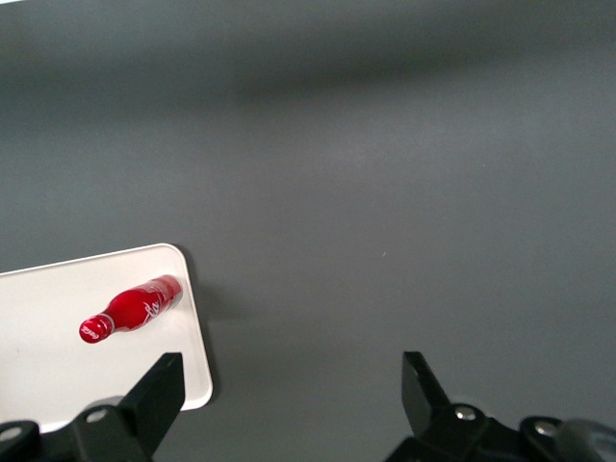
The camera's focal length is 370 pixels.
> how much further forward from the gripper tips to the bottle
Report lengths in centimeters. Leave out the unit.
30.0
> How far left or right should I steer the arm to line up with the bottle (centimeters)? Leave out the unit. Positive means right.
-20.8
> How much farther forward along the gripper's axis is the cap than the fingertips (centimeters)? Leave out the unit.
23.1
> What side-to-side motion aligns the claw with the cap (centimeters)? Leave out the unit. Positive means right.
-22.2
